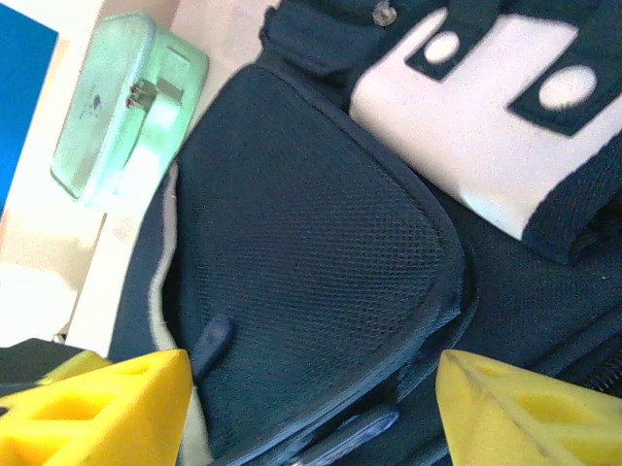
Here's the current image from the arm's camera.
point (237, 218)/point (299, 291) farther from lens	point (237, 218)
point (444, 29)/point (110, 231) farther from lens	point (110, 231)
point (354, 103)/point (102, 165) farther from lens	point (102, 165)
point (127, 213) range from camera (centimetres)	51.2
